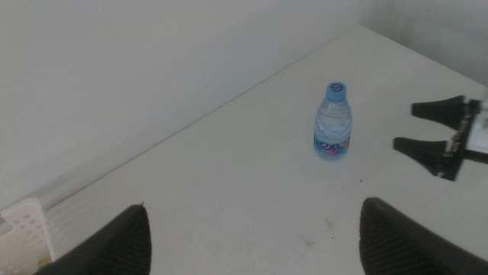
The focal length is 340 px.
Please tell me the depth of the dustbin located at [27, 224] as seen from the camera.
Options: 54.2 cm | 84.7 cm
54.2 cm
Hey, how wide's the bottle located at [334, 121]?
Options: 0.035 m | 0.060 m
0.060 m
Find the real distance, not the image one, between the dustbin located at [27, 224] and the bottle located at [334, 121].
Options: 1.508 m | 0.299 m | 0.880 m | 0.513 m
0.513 m
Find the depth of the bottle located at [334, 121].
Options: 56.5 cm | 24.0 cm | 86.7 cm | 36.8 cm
56.5 cm
